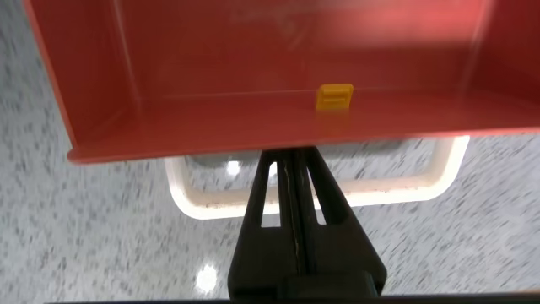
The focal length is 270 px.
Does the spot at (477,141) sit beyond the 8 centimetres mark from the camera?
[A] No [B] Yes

B

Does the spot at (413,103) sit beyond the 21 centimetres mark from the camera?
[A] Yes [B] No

B

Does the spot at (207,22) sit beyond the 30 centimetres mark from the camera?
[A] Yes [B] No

B

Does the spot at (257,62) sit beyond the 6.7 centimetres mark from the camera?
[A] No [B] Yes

B

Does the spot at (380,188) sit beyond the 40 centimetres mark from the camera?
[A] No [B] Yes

A

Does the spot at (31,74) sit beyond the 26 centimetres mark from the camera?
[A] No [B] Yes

A

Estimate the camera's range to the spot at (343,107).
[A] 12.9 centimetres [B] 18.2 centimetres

A

